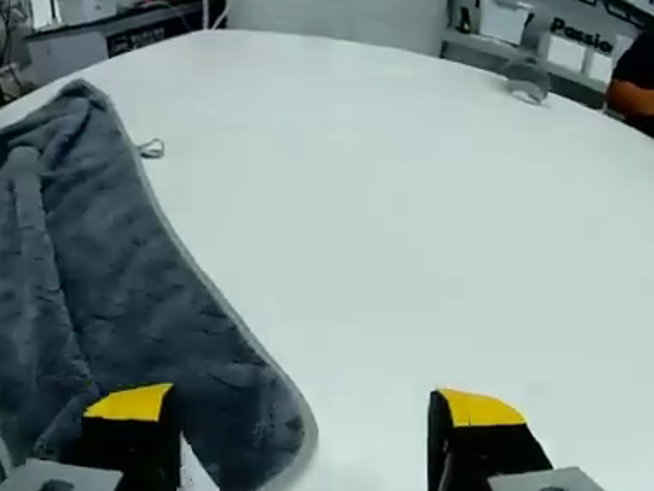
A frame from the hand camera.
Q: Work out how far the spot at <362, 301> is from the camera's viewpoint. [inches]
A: Close to 9.5 in.
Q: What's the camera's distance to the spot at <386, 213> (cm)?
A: The depth is 31.5 cm.
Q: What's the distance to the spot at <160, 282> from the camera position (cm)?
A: Its depth is about 22.4 cm.
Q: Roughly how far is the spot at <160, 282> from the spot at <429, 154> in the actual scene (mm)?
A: They're about 323 mm apart.
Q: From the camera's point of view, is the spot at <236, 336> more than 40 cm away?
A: no
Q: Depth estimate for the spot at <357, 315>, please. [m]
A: It's roughly 0.232 m from the lens.
